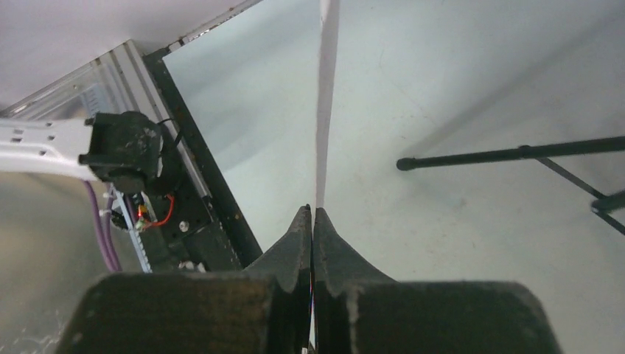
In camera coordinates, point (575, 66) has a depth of 46.9 centimetres.
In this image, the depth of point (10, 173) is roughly 53.8 centimetres.
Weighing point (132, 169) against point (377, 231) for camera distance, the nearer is point (132, 169).
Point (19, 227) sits 50.2 centimetres from the camera.
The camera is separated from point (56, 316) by 44.5 centimetres.
